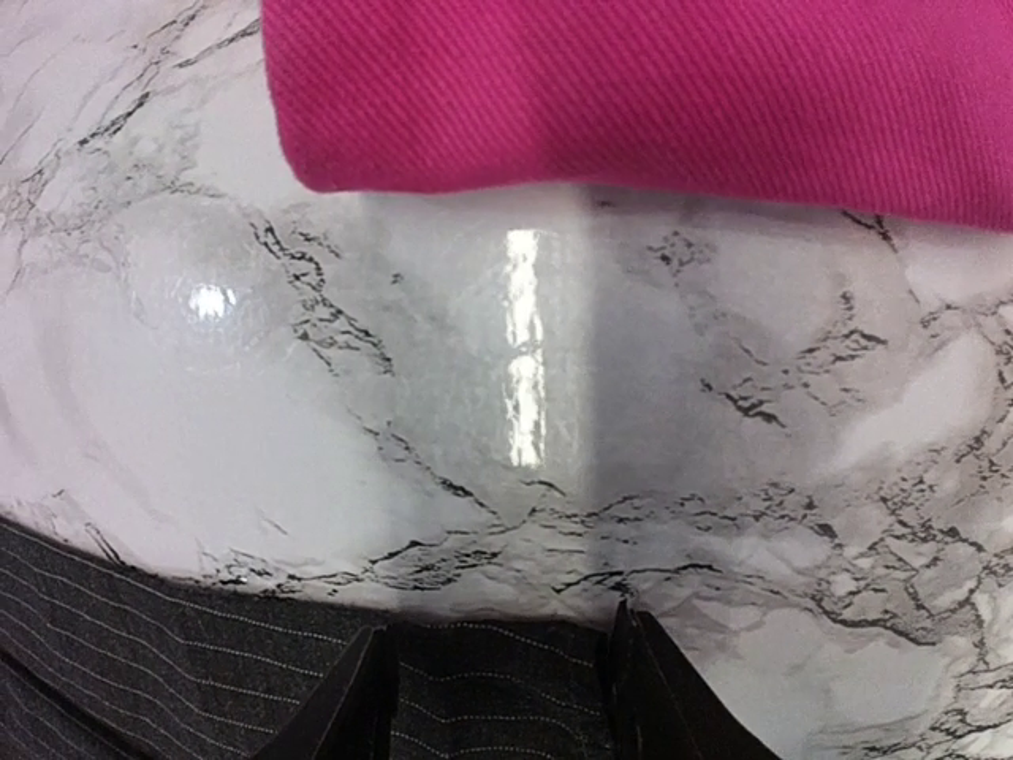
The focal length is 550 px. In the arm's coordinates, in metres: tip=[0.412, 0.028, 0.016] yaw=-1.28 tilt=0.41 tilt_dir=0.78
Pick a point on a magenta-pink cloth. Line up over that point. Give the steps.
Magenta-pink cloth: at (852, 103)
Where the gripper would land: (505, 635)
Gap right in the picture ≈ 0.050 m
Gap up in the picture ≈ 0.088 m
Picture right, in the arm's axes = (cos(yaw), sin(yaw)) = (cos(-1.28), sin(-1.28)) = (0.287, -0.958)
Picture up, in the arm's axes = (-sin(yaw), cos(yaw)) = (0.958, 0.287)
Move = gap right * picture right + gap up * picture up = 0.050 * (0.287, -0.958) + 0.088 * (0.958, 0.287) = (0.099, -0.023) m
Target = tip + move = (0.412, 0.028) + (0.099, -0.023) = (0.511, 0.005) m
Distance to move = sqrt(0.099^2 + (-0.023)^2) = 0.102 m
Already lined up (within 0.02 m)? 0.102 >= 0.02, so no
